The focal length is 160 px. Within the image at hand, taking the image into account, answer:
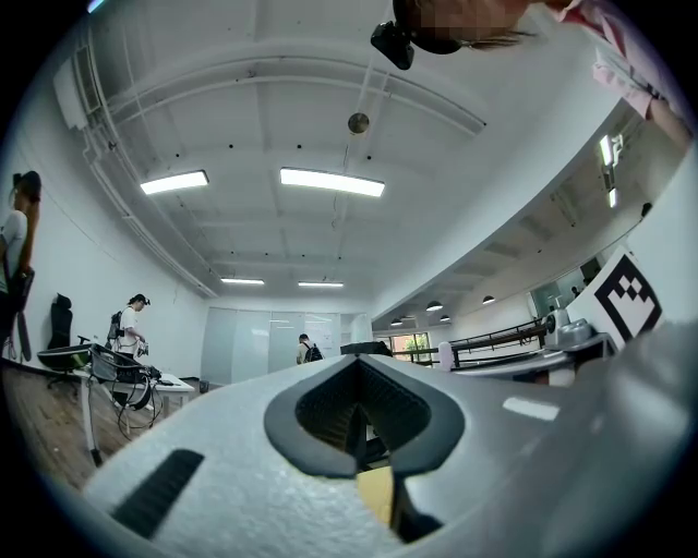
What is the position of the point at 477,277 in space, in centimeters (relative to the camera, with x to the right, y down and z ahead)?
(508.6, 1.7, 573.2)

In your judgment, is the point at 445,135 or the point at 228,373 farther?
the point at 228,373

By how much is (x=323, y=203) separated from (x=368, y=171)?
0.993 meters

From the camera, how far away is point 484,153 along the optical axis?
1477 mm

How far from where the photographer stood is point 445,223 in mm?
2359

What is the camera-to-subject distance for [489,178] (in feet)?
4.959

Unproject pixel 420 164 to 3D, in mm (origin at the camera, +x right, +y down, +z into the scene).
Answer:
(1103, -1822, 2225)

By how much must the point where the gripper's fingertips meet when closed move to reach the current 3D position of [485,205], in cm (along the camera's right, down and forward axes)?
(167.7, -95.5, 152.1)

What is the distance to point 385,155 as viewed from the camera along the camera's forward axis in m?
2.108

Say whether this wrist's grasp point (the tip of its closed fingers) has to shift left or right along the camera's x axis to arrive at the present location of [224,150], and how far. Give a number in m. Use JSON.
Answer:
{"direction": "left", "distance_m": 1.859}

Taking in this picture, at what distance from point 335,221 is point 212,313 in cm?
459.8

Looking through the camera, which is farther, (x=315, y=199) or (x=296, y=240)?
(x=296, y=240)

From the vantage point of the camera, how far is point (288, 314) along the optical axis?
15.432 feet

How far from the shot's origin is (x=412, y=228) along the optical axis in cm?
323.1

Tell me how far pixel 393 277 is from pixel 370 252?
3.160ft

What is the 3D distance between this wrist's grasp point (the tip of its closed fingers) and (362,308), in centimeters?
536.4

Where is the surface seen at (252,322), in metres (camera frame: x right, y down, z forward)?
(-2.916, 1.330, 4.315)

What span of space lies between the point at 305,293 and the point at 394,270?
2.867m

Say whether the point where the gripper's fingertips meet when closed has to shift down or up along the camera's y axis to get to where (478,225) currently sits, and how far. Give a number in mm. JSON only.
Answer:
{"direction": "up", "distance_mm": 729}

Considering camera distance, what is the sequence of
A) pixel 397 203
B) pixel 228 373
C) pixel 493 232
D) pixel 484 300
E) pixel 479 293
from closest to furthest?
pixel 493 232 → pixel 397 203 → pixel 228 373 → pixel 484 300 → pixel 479 293

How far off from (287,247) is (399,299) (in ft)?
9.896

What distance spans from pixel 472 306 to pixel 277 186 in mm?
8058

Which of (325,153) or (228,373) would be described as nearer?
(325,153)

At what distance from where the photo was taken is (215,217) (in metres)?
2.723

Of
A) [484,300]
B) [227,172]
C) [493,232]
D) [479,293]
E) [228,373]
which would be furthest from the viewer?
[479,293]

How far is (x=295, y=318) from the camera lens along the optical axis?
184.76 inches

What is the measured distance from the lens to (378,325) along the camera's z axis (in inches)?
235.02
